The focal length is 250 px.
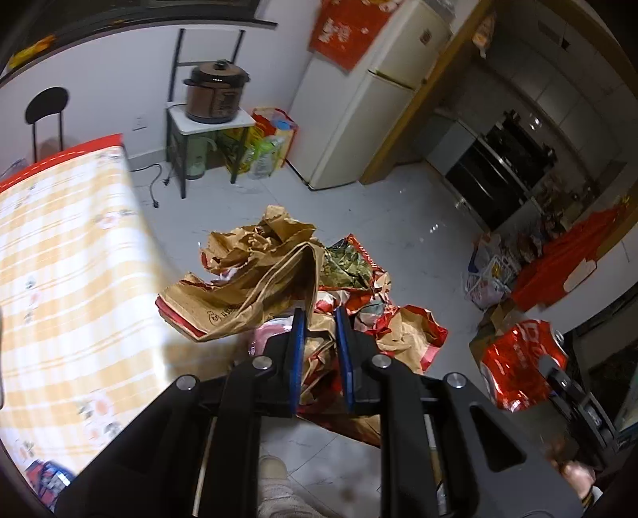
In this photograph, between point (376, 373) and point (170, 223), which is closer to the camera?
point (376, 373)

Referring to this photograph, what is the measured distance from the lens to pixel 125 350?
0.534 ft

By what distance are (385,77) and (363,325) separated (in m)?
1.305

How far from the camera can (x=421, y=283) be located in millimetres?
1517

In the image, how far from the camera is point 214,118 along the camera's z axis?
0.897 meters

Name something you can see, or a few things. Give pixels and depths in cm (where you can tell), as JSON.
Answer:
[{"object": "brown pressure cooker", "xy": [217, 94], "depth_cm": 79.3}, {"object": "cardboard box", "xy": [491, 331], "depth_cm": 130.6}, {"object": "black chair", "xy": [46, 108]}, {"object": "yellow-checked cloth", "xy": [60, 259]}, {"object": "cream fridge", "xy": [371, 92], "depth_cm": 102.9}]

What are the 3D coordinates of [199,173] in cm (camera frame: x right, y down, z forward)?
(-69.6, -47.8, 125.2)

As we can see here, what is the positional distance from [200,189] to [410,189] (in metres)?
1.816

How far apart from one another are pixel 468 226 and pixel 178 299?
9.301ft

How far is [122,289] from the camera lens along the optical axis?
0.617 feet

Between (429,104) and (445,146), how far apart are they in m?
1.352

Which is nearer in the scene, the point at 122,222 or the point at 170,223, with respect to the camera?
the point at 122,222

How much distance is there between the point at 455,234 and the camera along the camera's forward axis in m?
2.091

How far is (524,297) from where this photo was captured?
1153 millimetres

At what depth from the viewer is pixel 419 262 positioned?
5.325 feet

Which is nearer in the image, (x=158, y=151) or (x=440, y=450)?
(x=440, y=450)

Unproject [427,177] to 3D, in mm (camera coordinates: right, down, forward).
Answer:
(1243, -900, 2552)

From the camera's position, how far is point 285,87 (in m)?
1.366
